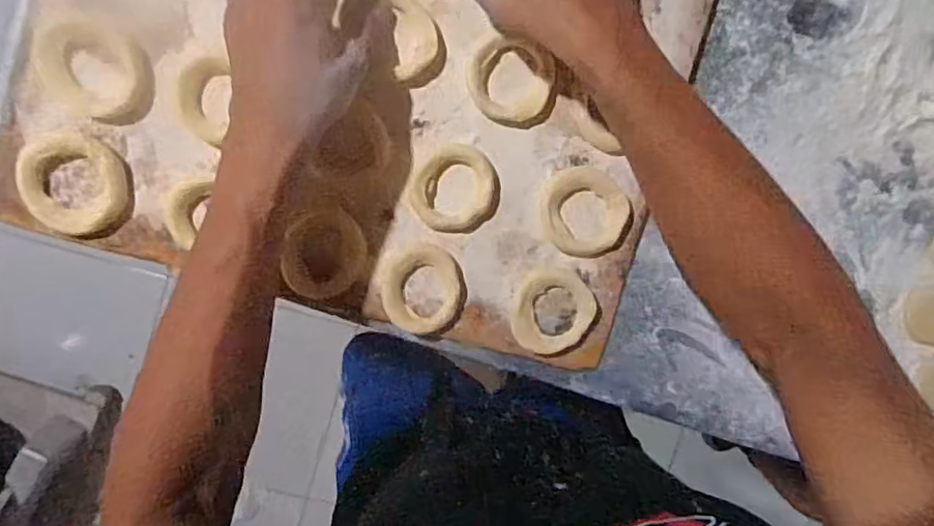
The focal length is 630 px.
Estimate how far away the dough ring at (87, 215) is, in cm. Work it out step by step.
Edge pixels: (15, 186), (132, 186)
Physical span ≈ 7.5 cm
Apparent span = 132 - 15 = 117 px
Depth = focal length × physical span / apparent span = 630 × 7.5 / 117 = 40.4 cm
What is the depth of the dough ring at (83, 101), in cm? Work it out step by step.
Edge pixels: (36, 69), (152, 70)
Physical span ≈ 7.2 cm
Apparent span = √((152 - 36)² + (70 - 69)²) = 116 px
Depth = focal length × physical span / apparent span = 630 × 7.2 / 116 = 39.1 cm
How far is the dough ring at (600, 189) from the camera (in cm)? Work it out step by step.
Edge pixels: (540, 212), (632, 212)
Physical span ≈ 6.6 cm
Apparent span = 632 - 540 = 92 px
Depth = focal length × physical span / apparent span = 630 × 6.6 / 92 = 45.2 cm
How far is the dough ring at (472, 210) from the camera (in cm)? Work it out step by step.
Edge pixels: (408, 190), (499, 190)
Physical span ≈ 6.3 cm
Apparent span = 499 - 408 = 91 px
Depth = focal length × physical span / apparent span = 630 × 6.3 / 91 = 43.6 cm
